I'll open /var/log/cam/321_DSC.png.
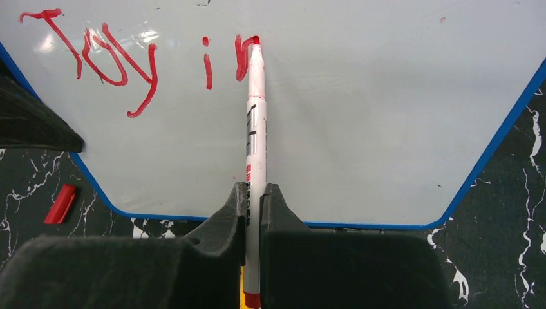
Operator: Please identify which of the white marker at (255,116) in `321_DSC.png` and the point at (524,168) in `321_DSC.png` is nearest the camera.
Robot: the white marker at (255,116) in `321_DSC.png`
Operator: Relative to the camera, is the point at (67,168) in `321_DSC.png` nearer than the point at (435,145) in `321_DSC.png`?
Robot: no
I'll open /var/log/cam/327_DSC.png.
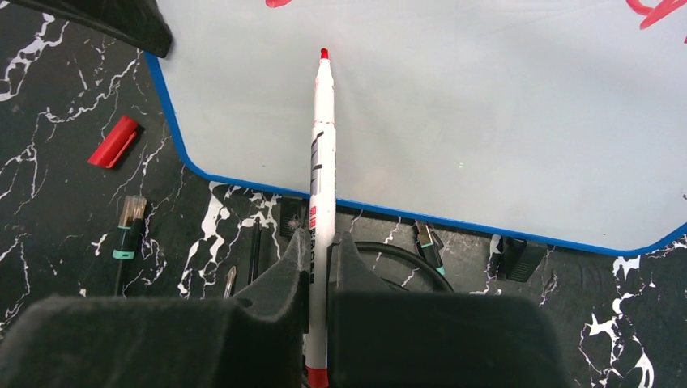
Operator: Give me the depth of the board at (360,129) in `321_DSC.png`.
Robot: around 17.0 cm
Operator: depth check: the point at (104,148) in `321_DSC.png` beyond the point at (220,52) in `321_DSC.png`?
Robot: yes
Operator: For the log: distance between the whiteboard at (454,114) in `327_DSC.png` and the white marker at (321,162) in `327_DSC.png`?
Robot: around 7.0 cm
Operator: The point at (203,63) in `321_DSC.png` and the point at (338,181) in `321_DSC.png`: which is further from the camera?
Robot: the point at (338,181) in `321_DSC.png`
